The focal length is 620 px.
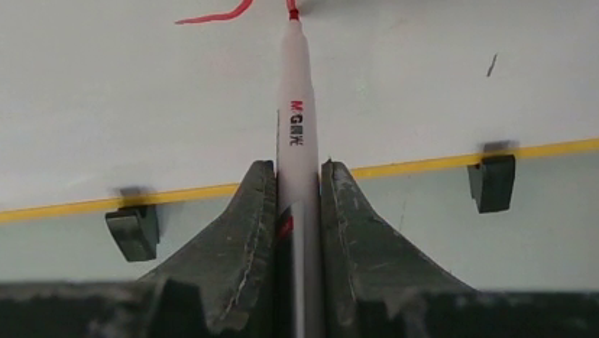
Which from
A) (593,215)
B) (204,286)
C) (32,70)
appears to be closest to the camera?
(204,286)

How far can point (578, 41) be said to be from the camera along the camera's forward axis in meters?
0.20

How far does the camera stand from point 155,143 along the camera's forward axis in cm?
23.3

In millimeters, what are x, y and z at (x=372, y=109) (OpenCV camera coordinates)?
(26, -22, 225)

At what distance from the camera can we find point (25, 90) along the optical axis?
207 mm

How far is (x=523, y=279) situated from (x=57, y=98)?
20.7 centimetres

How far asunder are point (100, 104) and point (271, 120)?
6.0 cm

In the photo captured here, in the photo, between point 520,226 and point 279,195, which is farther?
point 520,226

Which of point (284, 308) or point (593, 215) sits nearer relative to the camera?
point (284, 308)

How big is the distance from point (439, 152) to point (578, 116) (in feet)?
0.18

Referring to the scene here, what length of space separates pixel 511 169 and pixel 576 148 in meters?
0.03

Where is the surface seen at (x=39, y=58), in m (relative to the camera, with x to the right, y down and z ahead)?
(-0.083, -0.035, 0.196)

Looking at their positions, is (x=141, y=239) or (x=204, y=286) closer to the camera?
(x=204, y=286)

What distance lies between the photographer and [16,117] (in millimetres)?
218

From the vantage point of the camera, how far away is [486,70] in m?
0.21

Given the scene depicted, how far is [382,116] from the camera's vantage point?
0.23m

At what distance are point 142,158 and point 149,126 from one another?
1.9cm

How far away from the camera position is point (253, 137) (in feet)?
0.77

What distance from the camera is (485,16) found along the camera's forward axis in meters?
0.19

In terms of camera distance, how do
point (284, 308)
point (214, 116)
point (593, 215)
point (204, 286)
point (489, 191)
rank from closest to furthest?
point (204, 286), point (284, 308), point (214, 116), point (489, 191), point (593, 215)

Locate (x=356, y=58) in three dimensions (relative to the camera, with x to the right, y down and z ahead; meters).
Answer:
(0.019, -0.037, 0.204)

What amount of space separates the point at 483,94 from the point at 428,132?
26mm

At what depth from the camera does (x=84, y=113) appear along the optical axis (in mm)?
218
